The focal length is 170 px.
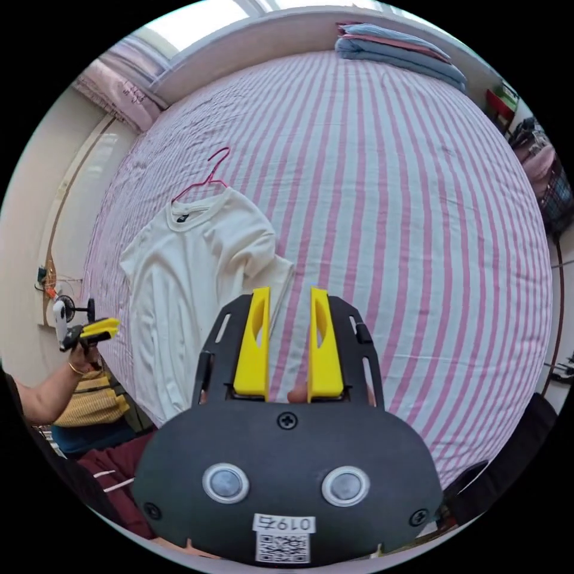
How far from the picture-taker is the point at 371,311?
20.8 cm

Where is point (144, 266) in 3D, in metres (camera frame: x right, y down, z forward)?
(-0.428, -0.068, 0.385)

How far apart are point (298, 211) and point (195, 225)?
0.228 meters

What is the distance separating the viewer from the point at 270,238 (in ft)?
0.842

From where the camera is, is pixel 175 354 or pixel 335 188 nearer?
pixel 335 188

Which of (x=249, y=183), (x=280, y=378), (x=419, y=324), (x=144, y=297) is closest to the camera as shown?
(x=419, y=324)

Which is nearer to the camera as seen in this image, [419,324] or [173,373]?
[419,324]

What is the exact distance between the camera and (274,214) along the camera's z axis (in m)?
0.268

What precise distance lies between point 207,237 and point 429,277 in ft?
1.275

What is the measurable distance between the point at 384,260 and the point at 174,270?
41.1cm

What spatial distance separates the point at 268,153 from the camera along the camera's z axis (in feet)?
0.935

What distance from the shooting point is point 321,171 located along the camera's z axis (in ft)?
0.810

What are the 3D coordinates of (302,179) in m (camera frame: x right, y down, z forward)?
(0.025, -0.194, 0.257)

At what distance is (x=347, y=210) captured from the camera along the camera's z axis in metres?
0.230

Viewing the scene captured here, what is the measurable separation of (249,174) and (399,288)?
345 mm

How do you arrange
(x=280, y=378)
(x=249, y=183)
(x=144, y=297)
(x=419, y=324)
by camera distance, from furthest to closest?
(x=144, y=297)
(x=249, y=183)
(x=280, y=378)
(x=419, y=324)

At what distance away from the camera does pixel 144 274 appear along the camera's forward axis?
1.246 feet

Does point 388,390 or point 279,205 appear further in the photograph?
point 279,205

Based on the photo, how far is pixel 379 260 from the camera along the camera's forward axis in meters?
0.209

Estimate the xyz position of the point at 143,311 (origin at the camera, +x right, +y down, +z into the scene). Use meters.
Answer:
(-0.409, 0.061, 0.363)

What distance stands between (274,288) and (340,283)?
3.86 inches

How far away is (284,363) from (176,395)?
28.8 cm

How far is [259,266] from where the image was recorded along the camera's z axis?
0.840 ft
